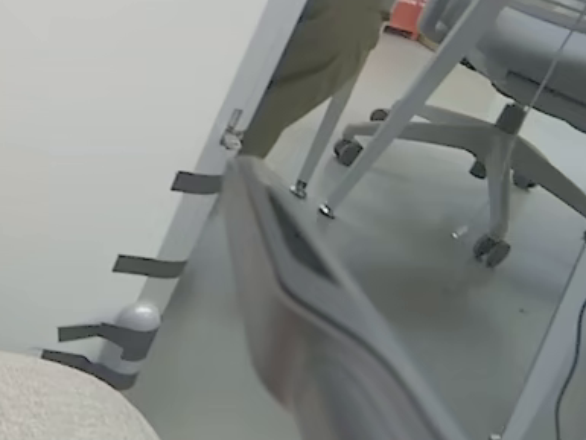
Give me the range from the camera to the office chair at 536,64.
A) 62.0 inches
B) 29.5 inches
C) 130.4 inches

A

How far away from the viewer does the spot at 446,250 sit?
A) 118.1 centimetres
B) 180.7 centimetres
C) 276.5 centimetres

B

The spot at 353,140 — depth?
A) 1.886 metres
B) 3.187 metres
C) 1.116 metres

A

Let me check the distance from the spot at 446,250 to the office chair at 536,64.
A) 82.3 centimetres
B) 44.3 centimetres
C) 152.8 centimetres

B

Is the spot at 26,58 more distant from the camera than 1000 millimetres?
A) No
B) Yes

A

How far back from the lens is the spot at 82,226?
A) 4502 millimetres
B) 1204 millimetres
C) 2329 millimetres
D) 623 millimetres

D

